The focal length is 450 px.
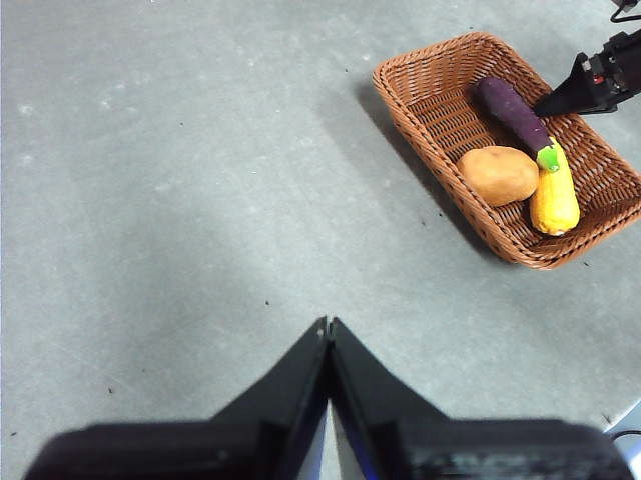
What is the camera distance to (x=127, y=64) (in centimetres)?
55.8

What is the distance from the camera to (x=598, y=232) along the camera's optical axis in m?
0.448

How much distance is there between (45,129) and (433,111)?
0.449 metres

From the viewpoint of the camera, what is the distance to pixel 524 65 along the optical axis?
1.819ft

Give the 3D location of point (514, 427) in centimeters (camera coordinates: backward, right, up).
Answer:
(-5.6, 2.3, -2.3)

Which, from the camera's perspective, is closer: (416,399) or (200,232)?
(416,399)

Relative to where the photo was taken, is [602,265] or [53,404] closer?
[53,404]

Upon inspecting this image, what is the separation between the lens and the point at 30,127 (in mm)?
493

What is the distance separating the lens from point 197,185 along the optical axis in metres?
0.485

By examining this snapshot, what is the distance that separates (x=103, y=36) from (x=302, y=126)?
28.2cm

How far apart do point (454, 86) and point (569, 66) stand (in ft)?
0.686

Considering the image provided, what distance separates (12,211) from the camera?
44.1 cm

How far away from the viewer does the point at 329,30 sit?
644 mm

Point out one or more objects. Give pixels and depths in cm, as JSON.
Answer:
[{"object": "basket", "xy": [420, 80], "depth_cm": 56.5}, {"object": "yellow vegetable", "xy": [554, 196], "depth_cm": 47.6}]

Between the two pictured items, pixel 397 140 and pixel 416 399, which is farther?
pixel 397 140

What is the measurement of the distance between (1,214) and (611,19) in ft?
2.751

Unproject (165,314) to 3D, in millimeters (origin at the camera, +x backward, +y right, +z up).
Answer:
(-411, -146, -67)

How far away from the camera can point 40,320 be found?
1.290ft
